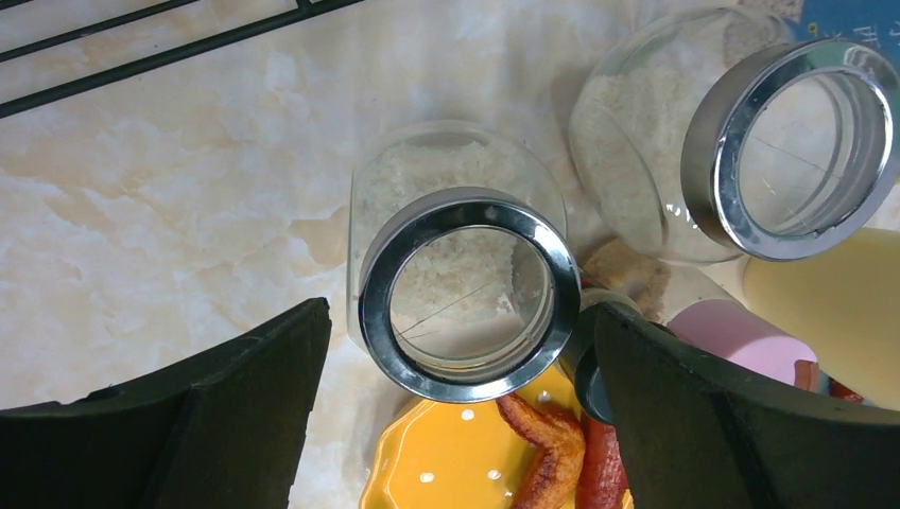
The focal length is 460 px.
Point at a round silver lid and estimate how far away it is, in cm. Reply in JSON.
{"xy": [854, 71], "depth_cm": 13.5}
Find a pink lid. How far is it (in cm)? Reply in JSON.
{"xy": [713, 326], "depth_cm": 16.9}
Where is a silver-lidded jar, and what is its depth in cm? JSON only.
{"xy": [464, 299], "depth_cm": 25.0}
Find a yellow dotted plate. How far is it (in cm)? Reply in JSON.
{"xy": [451, 461], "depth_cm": 27.3}
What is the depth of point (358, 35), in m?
0.205
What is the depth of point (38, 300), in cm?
21.7
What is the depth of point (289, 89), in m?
0.207
